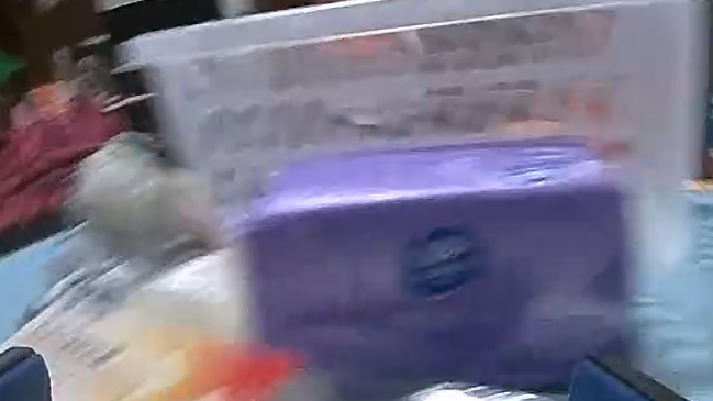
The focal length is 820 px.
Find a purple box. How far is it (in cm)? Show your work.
Pixel: (404, 270)
Edges: (249, 276), (627, 259)
Size in the image = √((627 − 249)² + (276 − 259)²) = 378 px
Real size ≈ 11.1 cm
Distance from the camera = focal length × real size / size in the image = 820 × 11.1 / 378 = 24.1 cm
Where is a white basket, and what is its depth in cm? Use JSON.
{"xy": [599, 57], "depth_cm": 30.3}
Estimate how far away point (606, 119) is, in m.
0.31
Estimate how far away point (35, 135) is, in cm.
162.5
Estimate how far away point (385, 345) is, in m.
0.24
